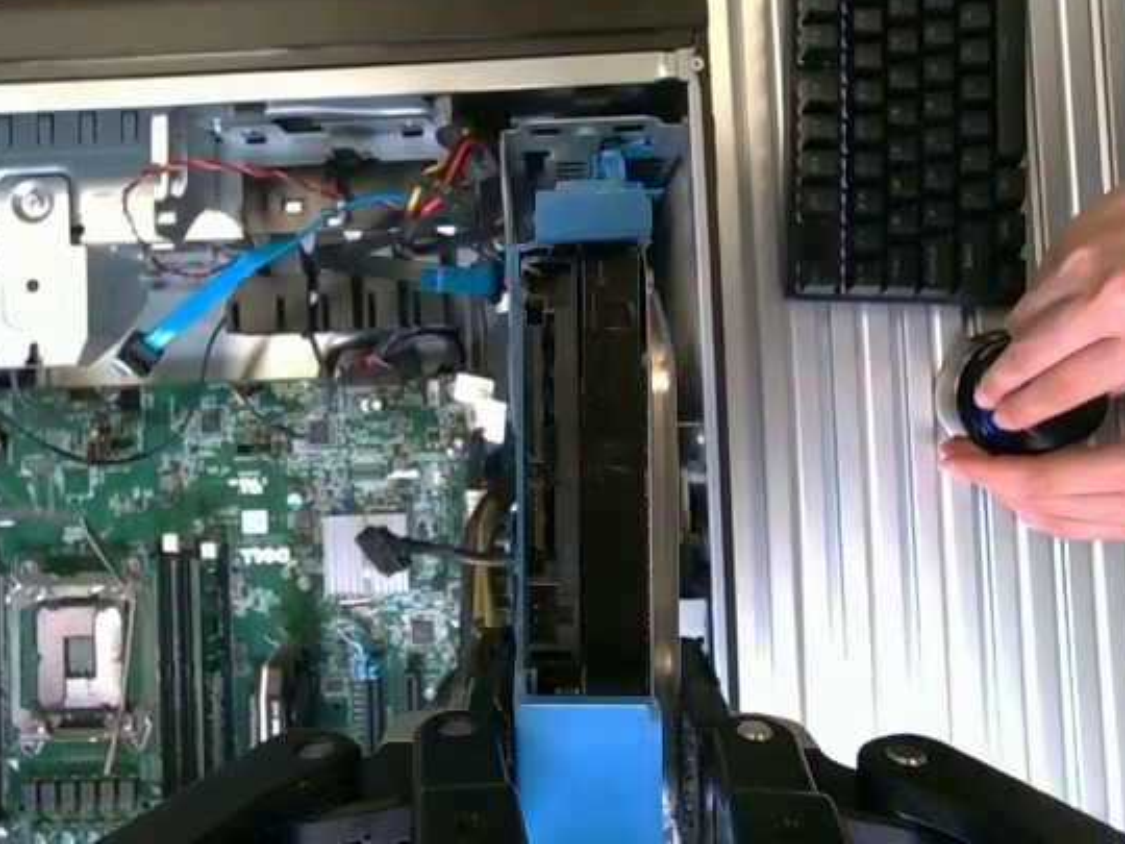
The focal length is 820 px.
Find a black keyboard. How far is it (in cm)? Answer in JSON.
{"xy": [907, 188], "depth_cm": 42.3}
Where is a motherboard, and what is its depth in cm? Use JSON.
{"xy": [148, 594], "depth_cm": 43.5}
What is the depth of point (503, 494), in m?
0.365
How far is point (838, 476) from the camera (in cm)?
45.3
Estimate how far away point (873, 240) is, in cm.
42.1
